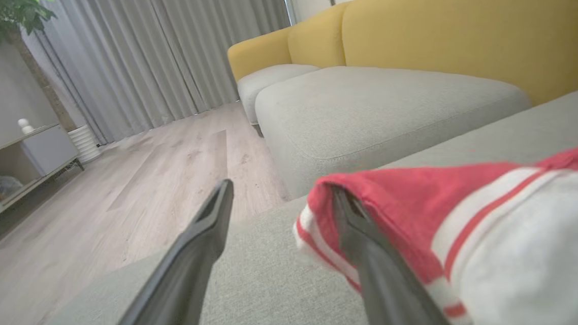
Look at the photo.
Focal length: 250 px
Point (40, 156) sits 1820 millimetres from the camera.
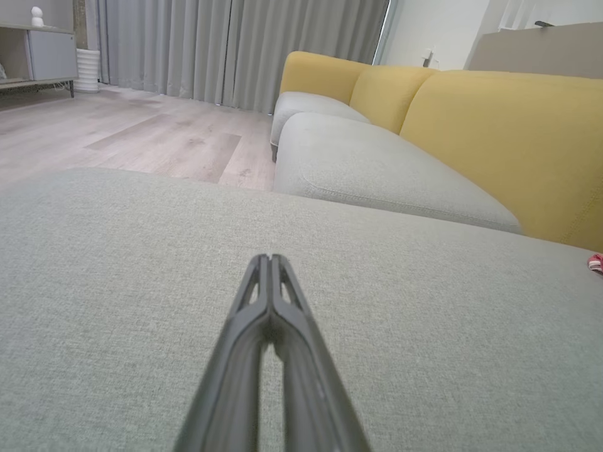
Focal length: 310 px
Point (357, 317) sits 249 millimetres from the camera.
